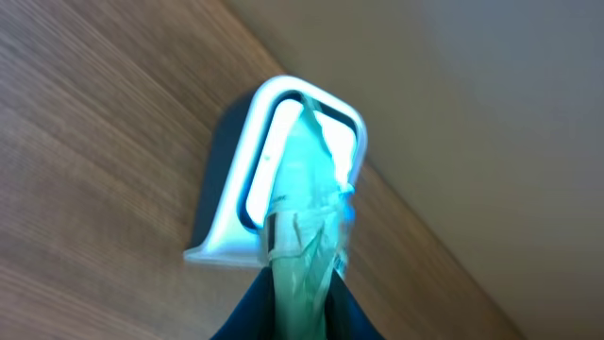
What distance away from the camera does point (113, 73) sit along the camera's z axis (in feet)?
0.668

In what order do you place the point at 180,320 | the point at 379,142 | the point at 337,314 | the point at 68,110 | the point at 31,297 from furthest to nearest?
the point at 379,142 > the point at 180,320 > the point at 68,110 > the point at 31,297 > the point at 337,314

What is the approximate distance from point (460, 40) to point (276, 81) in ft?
0.420

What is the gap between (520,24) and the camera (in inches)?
7.05

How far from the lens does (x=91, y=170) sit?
0.189m

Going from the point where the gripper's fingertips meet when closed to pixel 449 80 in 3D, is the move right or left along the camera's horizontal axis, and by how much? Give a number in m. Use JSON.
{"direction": "right", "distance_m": 0.113}

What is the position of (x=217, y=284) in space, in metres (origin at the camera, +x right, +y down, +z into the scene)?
(-0.061, 0.087, 0.230)

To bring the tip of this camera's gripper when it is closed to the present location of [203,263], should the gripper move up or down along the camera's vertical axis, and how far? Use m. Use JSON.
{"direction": "down", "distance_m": 0.034}

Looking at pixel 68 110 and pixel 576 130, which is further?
pixel 576 130

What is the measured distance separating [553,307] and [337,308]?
53.6 centimetres

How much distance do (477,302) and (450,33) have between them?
458mm

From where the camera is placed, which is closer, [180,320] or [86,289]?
[86,289]

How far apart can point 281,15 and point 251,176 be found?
149 mm

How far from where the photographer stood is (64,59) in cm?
18.7

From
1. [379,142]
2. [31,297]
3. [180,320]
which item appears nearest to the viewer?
[31,297]

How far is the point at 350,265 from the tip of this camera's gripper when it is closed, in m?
0.241

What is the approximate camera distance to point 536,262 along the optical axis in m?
0.368

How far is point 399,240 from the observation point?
379mm

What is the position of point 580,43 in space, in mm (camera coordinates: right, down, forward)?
(161, -72, 174)

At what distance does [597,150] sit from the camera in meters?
0.221

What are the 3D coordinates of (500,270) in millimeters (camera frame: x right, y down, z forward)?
(278, 140, 418)

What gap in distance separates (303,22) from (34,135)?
0.647 feet

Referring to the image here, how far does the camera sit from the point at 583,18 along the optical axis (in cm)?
16.4

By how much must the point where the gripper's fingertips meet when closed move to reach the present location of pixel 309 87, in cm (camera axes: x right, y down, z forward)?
(0.6, -8.5, 9.1)

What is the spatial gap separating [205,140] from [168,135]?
28 millimetres

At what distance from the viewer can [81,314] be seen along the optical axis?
17.7 centimetres
